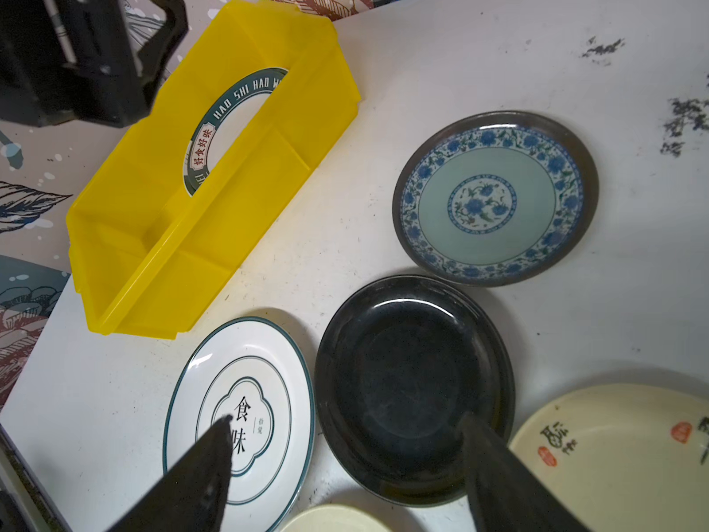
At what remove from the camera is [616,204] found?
22.0 centimetres

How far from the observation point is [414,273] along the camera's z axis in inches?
9.78

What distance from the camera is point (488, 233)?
248 millimetres

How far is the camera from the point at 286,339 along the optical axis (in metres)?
0.283

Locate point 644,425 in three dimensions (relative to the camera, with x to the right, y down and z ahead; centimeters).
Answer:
(16.5, 8.5, 17.4)

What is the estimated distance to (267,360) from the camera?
299 mm

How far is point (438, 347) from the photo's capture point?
9.19 inches

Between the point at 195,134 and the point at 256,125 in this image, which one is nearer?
the point at 256,125

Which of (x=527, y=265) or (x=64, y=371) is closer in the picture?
(x=527, y=265)

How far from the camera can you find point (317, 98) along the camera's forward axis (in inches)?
12.09

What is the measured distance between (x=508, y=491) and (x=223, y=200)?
30.2 cm

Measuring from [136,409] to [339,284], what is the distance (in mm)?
297

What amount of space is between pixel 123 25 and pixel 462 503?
0.994ft

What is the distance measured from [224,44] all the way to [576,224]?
1.577 feet

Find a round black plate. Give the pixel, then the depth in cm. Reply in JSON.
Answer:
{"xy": [407, 368], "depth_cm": 24.0}

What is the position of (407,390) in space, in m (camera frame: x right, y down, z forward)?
(0.042, 0.091, 0.235)

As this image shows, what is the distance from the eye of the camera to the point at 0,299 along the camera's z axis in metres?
0.527

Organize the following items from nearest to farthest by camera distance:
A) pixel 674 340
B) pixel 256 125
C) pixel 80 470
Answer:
1. pixel 674 340
2. pixel 256 125
3. pixel 80 470
